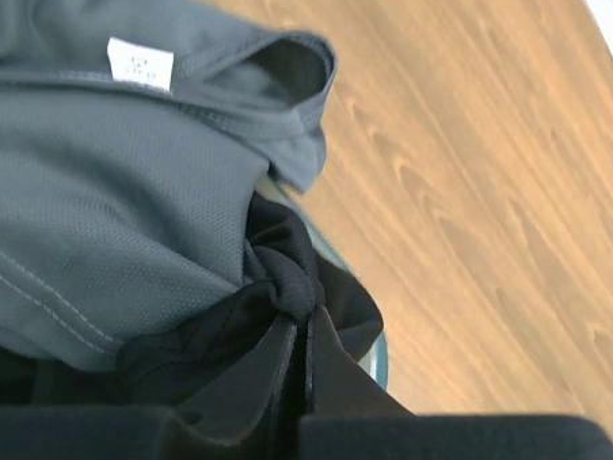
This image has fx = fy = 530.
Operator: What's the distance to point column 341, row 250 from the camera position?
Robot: 40.3 cm.
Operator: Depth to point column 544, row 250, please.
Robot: 51.2 cm.
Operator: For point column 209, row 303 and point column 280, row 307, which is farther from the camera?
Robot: Point column 209, row 303.
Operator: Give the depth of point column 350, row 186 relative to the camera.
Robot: 40.9 cm.
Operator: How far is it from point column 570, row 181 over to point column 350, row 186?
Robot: 26.9 cm.
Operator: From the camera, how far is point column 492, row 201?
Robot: 48.1 cm.
